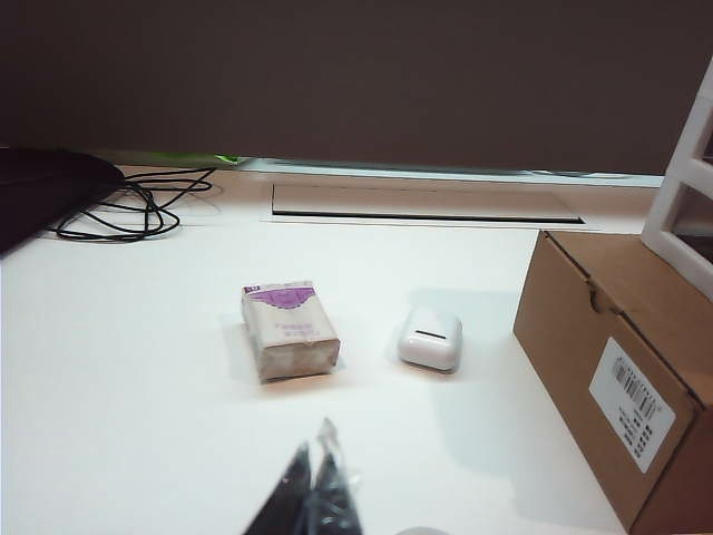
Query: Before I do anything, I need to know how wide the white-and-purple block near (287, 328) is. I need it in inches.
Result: About 2 in, judging by the image.
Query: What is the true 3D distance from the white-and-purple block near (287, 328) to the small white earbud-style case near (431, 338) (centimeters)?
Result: Roughly 10 cm in a straight line.
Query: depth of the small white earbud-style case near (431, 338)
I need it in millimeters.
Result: Roughly 341 mm.
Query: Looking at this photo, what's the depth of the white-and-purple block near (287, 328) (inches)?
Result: About 13 in from the camera.
